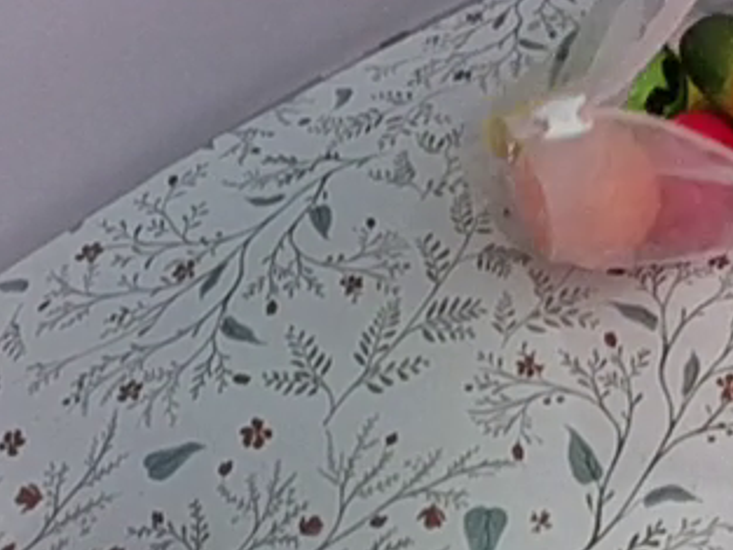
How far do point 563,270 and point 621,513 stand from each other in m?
0.15

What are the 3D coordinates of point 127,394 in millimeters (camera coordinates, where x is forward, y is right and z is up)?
(420, -131, -64)

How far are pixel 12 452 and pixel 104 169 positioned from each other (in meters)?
0.22

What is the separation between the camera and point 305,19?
0.60 m

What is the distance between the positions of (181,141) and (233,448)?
10.79 inches

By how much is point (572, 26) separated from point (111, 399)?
0.46m

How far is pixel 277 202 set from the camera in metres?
0.51

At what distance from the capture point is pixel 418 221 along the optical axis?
19.06 inches

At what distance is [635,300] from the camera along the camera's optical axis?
0.42 m

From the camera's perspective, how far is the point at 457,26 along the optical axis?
0.64 meters

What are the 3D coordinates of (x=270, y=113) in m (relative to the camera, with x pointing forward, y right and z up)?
(0.584, -0.071, 0.120)

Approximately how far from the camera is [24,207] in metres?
0.51

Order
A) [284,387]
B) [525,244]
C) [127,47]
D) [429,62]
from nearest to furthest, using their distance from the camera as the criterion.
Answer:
[284,387], [525,244], [127,47], [429,62]

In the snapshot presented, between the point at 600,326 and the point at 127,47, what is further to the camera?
the point at 127,47

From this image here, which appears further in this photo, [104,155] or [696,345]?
[104,155]

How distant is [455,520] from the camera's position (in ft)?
1.14

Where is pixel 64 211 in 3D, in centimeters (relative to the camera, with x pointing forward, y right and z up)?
(53.5, -21.2, 4.6)

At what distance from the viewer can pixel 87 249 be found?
0.51 m

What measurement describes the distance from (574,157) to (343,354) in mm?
169

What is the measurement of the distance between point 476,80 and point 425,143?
8.4 cm

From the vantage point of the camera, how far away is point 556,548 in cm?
33.1

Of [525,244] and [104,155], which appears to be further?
[104,155]

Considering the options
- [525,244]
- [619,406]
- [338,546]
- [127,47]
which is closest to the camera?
[338,546]
